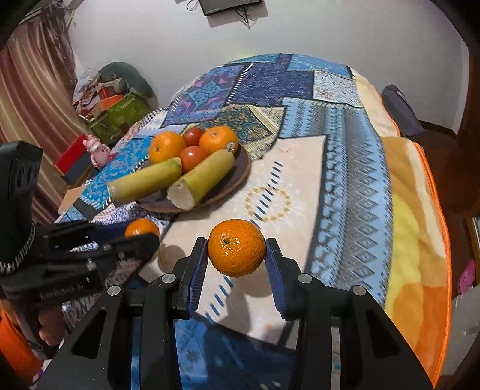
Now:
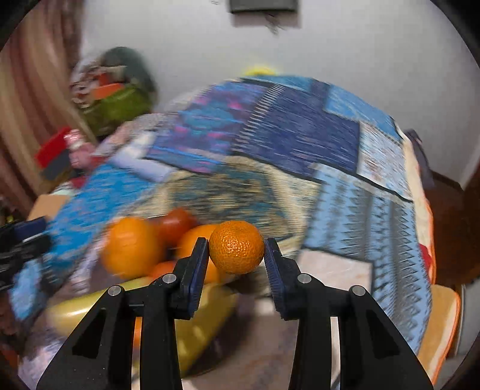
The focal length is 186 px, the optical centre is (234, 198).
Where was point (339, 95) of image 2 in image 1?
[299, 59]
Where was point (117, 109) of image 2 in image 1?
[123, 116]
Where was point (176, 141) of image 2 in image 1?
[185, 111]
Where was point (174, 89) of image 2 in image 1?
[170, 91]
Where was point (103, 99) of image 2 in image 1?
[108, 109]
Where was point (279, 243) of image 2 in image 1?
[262, 138]
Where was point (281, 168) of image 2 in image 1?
[258, 105]
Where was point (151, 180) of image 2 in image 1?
hidden
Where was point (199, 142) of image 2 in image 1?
[201, 106]
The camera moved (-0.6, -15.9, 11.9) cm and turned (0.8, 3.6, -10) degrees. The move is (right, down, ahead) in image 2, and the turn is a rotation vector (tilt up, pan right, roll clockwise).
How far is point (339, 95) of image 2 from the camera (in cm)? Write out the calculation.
In image 1: (299, 59)
Lens distortion: too large to triangulate
Depth by eye ≈ 38.3 cm
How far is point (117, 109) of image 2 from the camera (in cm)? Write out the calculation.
In image 1: (123, 116)
Lens distortion: too large to triangulate
Depth by eye ≈ 107.4 cm
